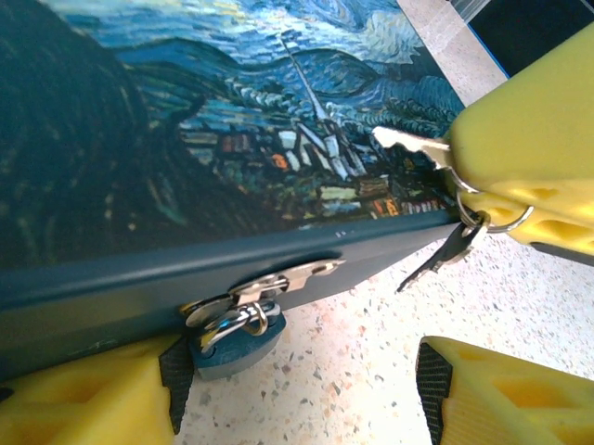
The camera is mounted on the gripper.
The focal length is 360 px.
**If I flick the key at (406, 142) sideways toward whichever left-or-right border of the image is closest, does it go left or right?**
Right

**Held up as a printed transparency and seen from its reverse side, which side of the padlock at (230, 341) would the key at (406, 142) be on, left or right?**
Left

